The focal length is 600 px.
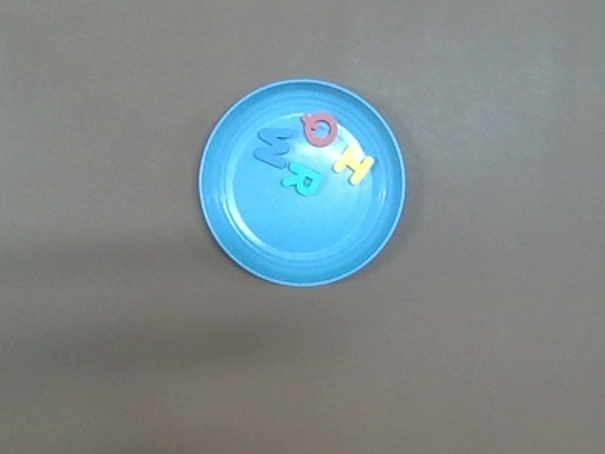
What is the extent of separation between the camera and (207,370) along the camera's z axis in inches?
24.22

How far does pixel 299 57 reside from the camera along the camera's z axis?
1.936 feet

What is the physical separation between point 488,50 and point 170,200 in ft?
1.14

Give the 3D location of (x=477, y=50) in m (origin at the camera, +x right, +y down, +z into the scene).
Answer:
(0.170, -0.171, 0.583)

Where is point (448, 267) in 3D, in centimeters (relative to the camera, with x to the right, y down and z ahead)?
(14.8, 4.1, 59.9)

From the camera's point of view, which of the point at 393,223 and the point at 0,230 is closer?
the point at 393,223

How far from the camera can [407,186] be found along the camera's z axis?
594mm

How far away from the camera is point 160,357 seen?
616 millimetres

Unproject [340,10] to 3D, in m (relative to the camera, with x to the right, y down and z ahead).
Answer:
(0.037, -0.209, 0.586)

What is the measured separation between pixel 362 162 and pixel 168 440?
35.5 cm

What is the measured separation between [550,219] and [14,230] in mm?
543

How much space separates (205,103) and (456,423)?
1.365ft

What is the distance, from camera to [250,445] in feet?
2.03

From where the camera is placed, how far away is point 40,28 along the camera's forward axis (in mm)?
597

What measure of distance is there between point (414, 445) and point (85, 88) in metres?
0.49

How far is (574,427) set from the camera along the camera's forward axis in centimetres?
60.6

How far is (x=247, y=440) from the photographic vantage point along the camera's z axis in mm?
618

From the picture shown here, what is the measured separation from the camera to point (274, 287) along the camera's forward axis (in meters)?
0.61

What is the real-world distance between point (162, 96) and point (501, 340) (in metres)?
0.42
